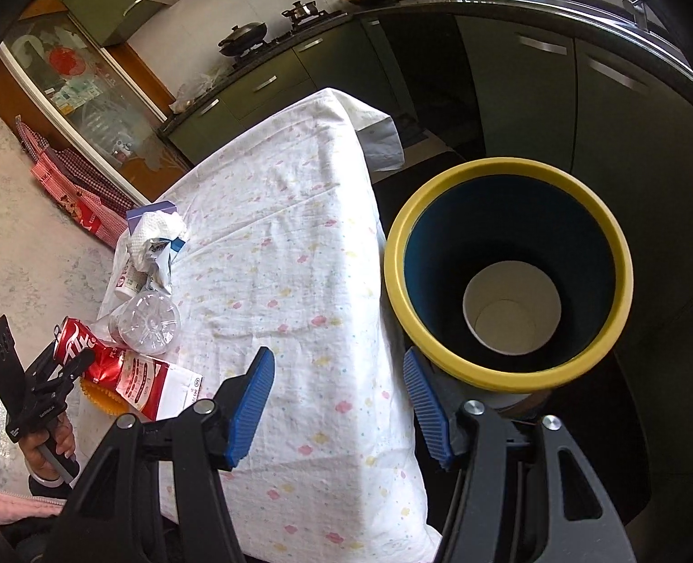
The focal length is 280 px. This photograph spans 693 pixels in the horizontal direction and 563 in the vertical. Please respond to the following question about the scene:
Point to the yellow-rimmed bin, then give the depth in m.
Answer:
[506,272], 0.333 m

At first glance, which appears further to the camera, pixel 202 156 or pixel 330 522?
pixel 202 156

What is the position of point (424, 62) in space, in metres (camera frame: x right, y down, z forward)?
(0.306, -0.835, 0.783)

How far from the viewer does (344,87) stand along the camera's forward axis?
50.28 inches

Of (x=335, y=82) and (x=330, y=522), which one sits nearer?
(x=330, y=522)

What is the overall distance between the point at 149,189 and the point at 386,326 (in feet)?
4.357

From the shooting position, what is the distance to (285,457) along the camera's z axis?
14.5 cm

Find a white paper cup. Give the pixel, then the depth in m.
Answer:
(511, 302), 0.339 m

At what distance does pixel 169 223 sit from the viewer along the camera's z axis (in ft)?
0.999

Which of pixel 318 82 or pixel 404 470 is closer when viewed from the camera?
pixel 404 470

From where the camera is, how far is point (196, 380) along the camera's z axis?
19.8cm

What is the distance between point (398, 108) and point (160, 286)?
5.454 ft

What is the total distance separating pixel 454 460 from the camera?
0.061 m

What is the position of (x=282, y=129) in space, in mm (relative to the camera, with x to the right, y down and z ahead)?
(-95, -232, 371)

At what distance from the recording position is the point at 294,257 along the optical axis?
227 mm

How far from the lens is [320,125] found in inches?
13.08

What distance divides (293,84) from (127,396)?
5.099 feet

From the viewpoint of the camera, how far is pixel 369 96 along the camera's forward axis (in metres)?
1.347
